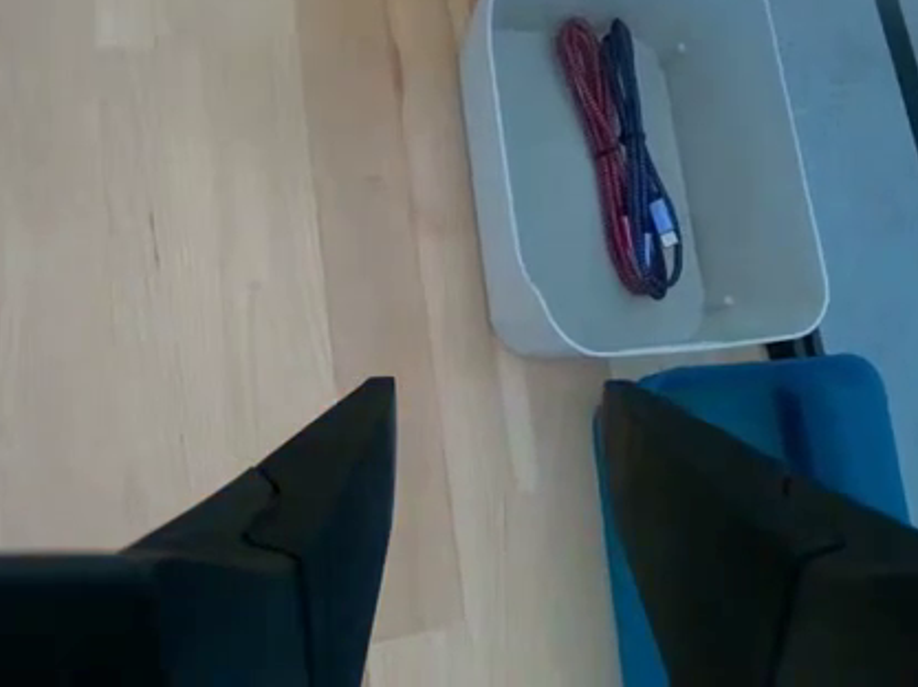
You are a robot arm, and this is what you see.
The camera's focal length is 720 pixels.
To center the gripper on the white bin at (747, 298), go left or right?
Right
Say the depth of the white bin. In cm, please.
35.9 cm
